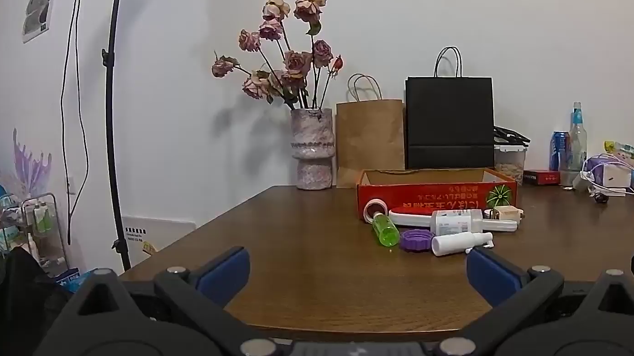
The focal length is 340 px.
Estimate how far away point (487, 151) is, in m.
0.941
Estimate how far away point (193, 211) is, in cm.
118.1
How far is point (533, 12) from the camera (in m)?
0.982
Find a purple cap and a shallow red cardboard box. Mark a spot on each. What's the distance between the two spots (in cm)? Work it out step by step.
Purple cap: pixel (415, 240), depth ~ 48.8 cm
Shallow red cardboard box: pixel (476, 187), depth ~ 65.0 cm
Offset across the image ~ 16.4 cm
Depth offset = 65.0 - 48.8 = 16.2 cm
Total distance = sqrt(offset across the image**2 + depth offset**2) = sqrt(16.4**2 + 16.2**2) = 23.1 cm
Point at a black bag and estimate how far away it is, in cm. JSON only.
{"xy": [448, 125], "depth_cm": 95.0}
